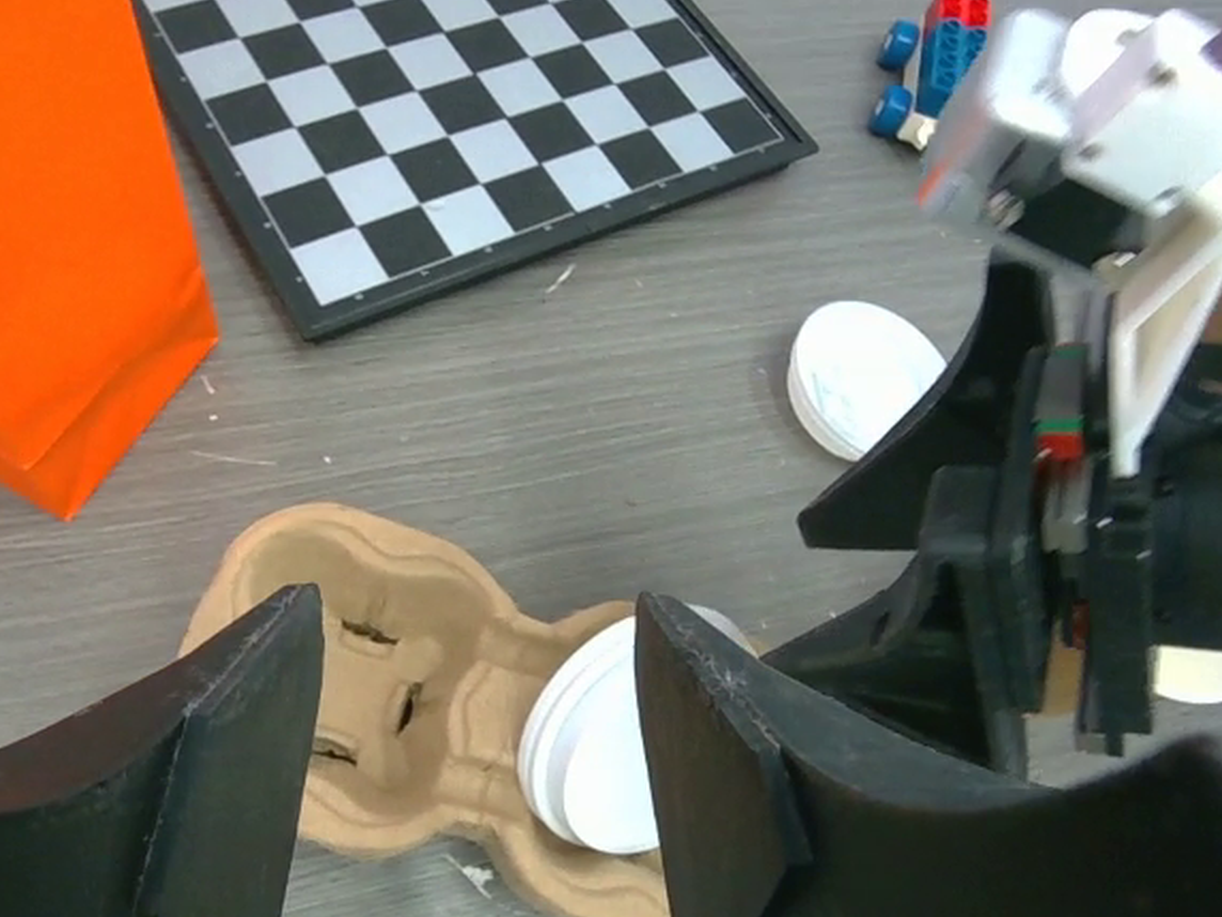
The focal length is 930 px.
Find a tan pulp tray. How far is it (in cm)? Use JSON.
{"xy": [436, 667], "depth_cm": 33.8}
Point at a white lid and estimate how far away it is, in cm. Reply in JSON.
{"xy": [866, 366], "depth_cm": 47.3}
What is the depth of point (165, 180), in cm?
33.1
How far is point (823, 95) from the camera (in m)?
0.57
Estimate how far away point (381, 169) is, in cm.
47.0
